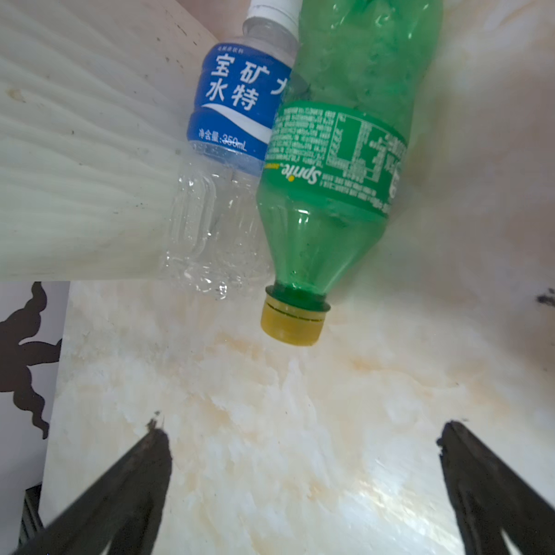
In the wrist camera view, aligning the jaws with the yellow cap @ (294, 320) takes a move of 0.3 centimetres left and 0.3 centimetres up.
The distance from the camera to the yellow cap @ (294, 320) is 14.0 centimetres.
Along where the gripper points, the separation between its tips and the blue label @ (236, 100) is 10.6 centimetres.
The left-right offset of the blue label @ (236, 100) with respect to the end effector is 3.1 centimetres left.
